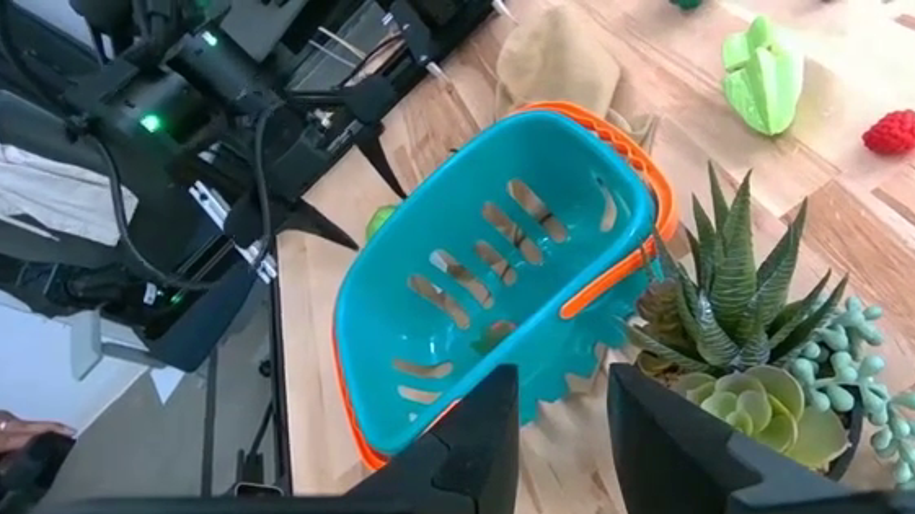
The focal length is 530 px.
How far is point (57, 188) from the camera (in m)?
1.50
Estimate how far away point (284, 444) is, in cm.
50.7
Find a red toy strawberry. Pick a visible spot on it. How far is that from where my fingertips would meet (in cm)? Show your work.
Where the fingertips would meet: pixel (570, 385), depth: about 10.9 cm
Red toy strawberry: pixel (891, 137), depth: about 29.0 cm
Ahead = object depth - fingertip depth = 29.0 - 10.9 = 18.1 cm
Right of the fingertips: about 19.6 cm
Down from the fingertips: about -10.6 cm
Total distance = sqrt(ahead^2 + right^2 + down^2) = sqrt(18.1^2 + 19.6^2 + (-10.6)^2) = 28.7 cm
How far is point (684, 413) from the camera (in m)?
0.08
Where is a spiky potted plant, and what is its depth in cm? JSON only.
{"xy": [757, 353], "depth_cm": 21.3}
